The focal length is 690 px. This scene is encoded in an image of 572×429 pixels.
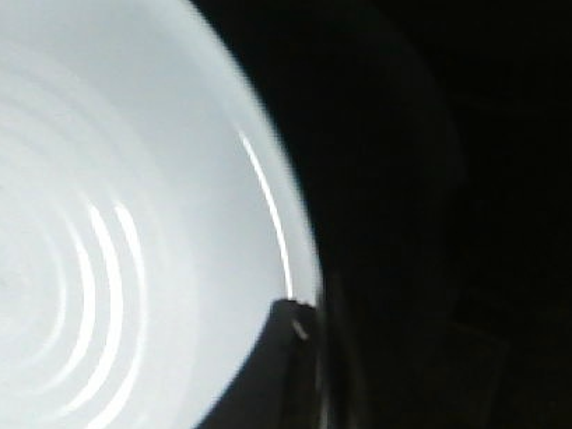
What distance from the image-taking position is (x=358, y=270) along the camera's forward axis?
0.17 meters

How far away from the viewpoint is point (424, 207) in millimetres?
161

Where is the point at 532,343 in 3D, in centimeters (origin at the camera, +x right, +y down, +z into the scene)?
(5.7, 3.0, 16.2)

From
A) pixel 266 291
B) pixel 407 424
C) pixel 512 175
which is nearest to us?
pixel 407 424

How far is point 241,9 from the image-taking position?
0.17m

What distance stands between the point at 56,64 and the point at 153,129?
0.084ft

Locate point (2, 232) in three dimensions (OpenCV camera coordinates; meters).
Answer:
(-0.065, 0.004, 0.161)

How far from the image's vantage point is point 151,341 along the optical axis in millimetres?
156

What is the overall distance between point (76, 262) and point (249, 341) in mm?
45

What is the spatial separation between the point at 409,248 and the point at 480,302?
2.1 centimetres

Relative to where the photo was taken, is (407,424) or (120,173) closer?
(407,424)

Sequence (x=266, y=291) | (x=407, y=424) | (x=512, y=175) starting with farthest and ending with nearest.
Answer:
(x=512, y=175) → (x=266, y=291) → (x=407, y=424)

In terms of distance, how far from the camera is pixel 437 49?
15.8 centimetres

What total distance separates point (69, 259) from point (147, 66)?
49 mm

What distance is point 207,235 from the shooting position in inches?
5.53

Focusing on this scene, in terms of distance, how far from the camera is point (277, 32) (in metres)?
0.17

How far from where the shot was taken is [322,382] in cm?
9.4

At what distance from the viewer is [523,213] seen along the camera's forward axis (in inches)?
6.19

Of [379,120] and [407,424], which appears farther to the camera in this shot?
[379,120]

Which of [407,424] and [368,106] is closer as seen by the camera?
[407,424]

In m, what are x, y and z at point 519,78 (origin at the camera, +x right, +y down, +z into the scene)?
(0.053, -0.031, 0.153)

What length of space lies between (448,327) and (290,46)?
0.08 meters
